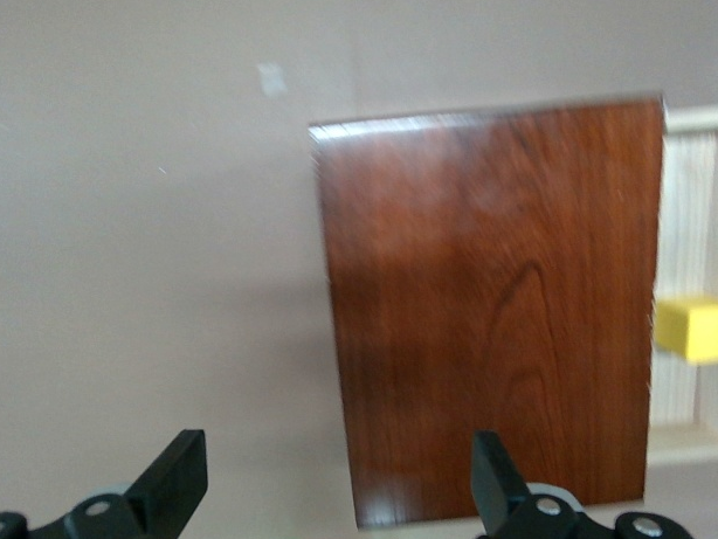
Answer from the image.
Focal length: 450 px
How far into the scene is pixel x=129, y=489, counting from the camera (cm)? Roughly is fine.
~12 cm
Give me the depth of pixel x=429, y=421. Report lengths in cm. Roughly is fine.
~37 cm
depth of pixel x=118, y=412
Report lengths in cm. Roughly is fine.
~60 cm
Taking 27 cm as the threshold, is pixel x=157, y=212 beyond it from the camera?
yes
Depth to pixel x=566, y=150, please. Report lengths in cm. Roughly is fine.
~33 cm
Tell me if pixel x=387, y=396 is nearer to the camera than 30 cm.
no
